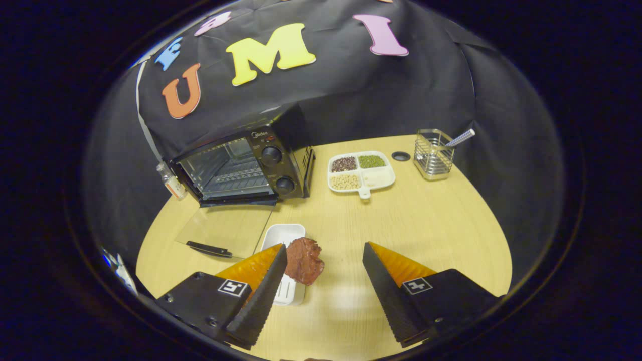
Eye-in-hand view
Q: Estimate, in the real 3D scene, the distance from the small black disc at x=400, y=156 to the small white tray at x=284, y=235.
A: 14.9 inches
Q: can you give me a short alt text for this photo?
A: A fisheye view of two gripper jaws over a light wooden table with kitchen items, in front of a dark cloth with colorful letters.
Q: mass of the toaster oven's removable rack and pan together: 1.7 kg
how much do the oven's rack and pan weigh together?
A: together they weigh 1.7 kg.
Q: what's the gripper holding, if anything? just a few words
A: nothing between the jaws
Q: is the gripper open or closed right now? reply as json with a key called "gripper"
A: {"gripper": "open"}
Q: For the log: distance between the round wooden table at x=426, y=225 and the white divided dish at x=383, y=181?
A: 5.7 inches
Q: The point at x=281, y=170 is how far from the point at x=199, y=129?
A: 26.5 inches
